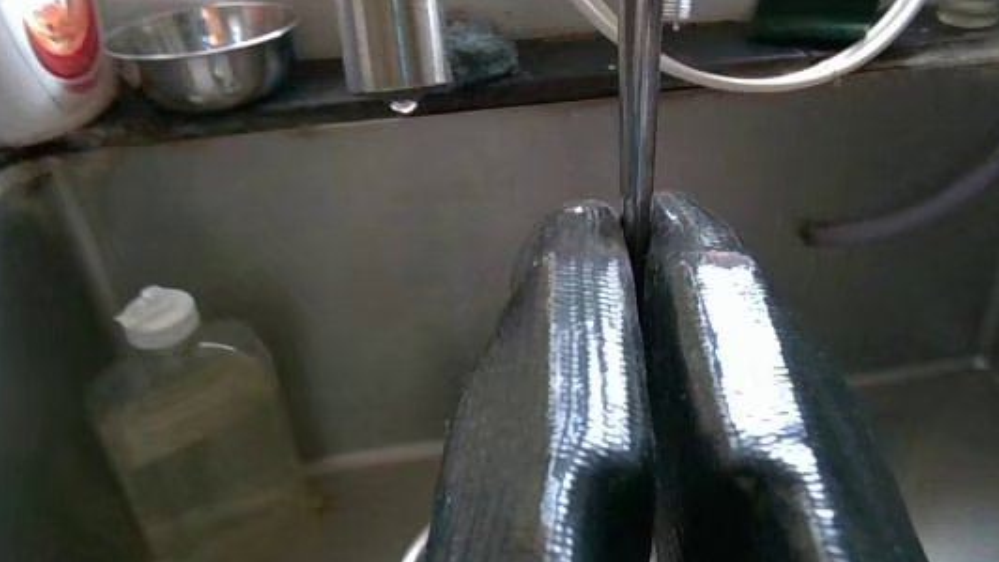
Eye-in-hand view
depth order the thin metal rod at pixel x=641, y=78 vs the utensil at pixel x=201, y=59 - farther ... The utensil.
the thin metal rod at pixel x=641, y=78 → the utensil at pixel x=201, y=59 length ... 11.9 inches.
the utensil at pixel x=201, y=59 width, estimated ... 2.7 inches.
